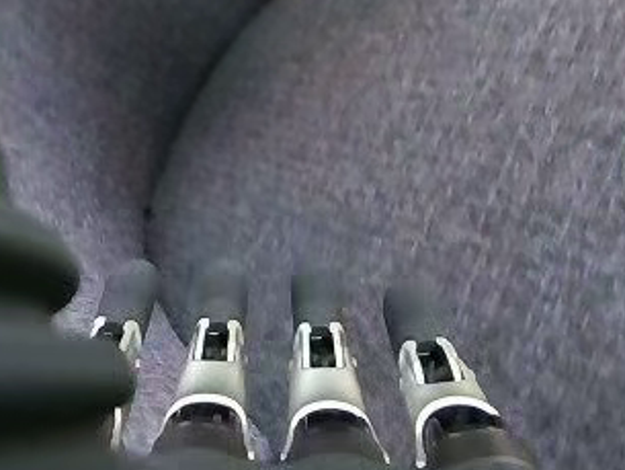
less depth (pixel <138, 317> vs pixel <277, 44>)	pixel <138, 317>
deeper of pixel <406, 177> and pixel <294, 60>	pixel <294, 60>
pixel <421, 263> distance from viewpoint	44.8 centimetres
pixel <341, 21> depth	61.9 centimetres
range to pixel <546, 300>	39.7 centimetres
